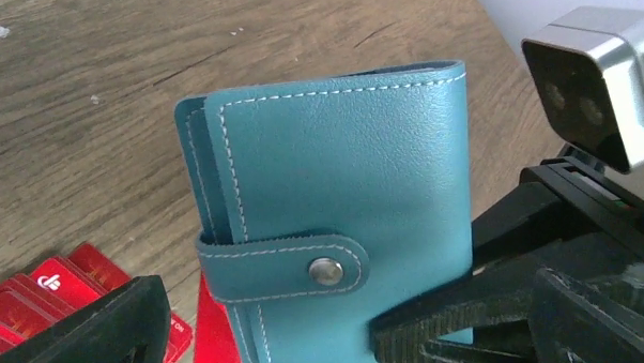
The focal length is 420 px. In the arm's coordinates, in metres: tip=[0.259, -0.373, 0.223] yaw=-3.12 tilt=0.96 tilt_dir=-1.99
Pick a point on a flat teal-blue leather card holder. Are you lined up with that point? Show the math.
Flat teal-blue leather card holder: at (342, 186)
Spot straight below the gripper: (288, 304)
Offset right in the picture ~ 0.003 m
Offset up in the picture ~ 0.029 m
Picture right, in the arm's axes = (cos(yaw), sin(yaw)) = (cos(-3.12), sin(-3.12)) = (-1.000, -0.022)
Picture up, in the arm's axes = (-sin(yaw), cos(yaw)) = (0.022, -1.000)
Move = offset right * picture right + offset up * picture up = 0.003 * (-1.000, -0.022) + 0.029 * (0.022, -1.000) = (-0.002, -0.029) m
Target = tip + move = (0.259, -0.373) + (-0.002, -0.029) = (0.257, -0.402) m
Distance to move = sqrt((-0.002)**2 + (-0.029)**2) = 0.029 m
Lined up (within 0.02 m)? 0.029 >= 0.02, so no
